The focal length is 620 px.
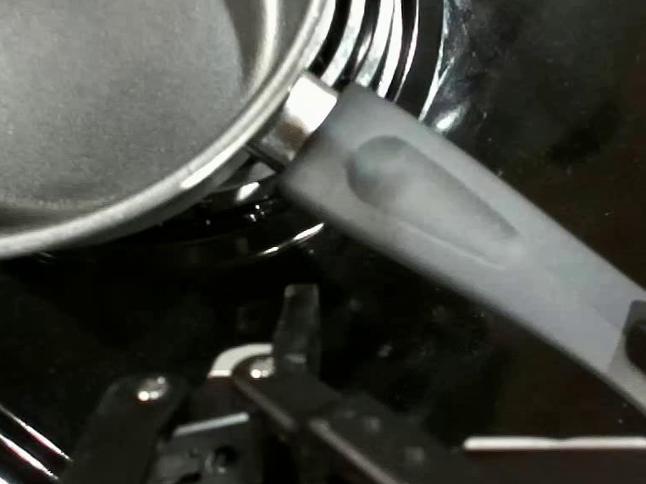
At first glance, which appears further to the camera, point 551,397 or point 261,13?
point 551,397

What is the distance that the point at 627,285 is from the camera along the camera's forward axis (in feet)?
0.577

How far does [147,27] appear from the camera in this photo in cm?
24.1

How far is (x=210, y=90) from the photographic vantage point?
0.241m

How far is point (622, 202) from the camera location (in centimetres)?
27.6

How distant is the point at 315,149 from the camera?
17.6cm

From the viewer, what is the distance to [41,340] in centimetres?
24.3

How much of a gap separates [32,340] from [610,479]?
0.217 metres

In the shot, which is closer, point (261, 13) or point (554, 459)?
point (554, 459)

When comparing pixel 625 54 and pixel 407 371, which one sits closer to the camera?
pixel 407 371

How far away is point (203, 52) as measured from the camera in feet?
0.796

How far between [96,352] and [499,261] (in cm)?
15.8

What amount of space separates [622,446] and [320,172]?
10.8 centimetres

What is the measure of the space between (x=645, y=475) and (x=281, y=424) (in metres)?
0.055

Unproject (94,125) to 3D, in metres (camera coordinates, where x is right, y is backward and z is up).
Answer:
(-0.083, -0.236, 0.043)

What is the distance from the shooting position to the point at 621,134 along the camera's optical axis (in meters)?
0.278

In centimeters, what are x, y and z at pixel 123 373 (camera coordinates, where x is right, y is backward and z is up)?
(-7.6, -24.5, -5.1)
